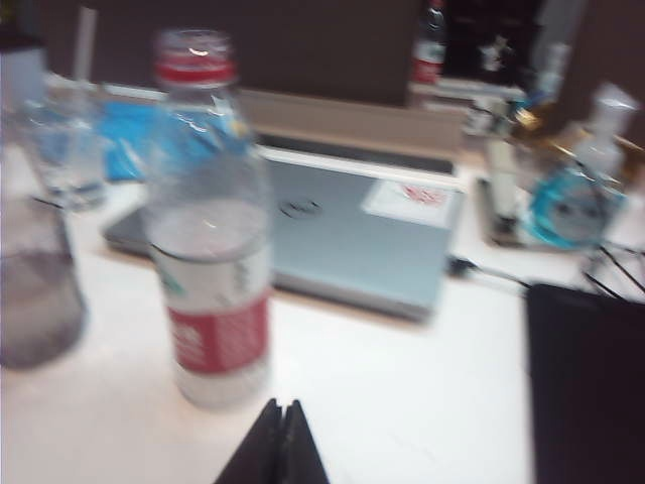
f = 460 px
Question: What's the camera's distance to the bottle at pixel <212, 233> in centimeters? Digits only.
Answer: 22.2

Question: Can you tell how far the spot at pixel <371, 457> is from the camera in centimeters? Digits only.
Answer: 27.6

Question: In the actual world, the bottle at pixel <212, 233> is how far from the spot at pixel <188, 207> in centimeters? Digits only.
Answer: 1.7

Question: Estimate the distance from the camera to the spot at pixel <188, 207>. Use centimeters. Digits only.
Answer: 21.3

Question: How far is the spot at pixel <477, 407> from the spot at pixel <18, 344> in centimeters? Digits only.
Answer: 30.7

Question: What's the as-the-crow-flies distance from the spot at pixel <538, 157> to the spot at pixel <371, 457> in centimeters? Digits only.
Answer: 42.2

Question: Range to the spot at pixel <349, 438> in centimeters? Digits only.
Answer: 28.6

